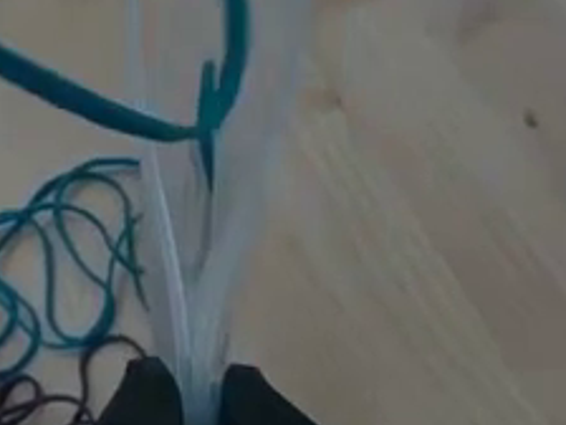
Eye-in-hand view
**distance from the point at (329, 216) to the point at (443, 188) in cm? Digits only.**
4.0

**What is the true 3D distance from the point at (3, 261) to the point at (349, 127) in cm? Digits only.**
14.4

**How far do you reckon the point at (132, 322) is from the point at (559, 92) in cm? Digits only.**
17.4

**quick q: the point at (322, 320) under 20 centimeters from the cam? Return a boolean.**
false

**What depth does the camera see the point at (3, 261) at in cm? Digits only.**
31.4

**From where this photo was taken, how far away is the point at (329, 216) in cm? Digits only.**
31.0

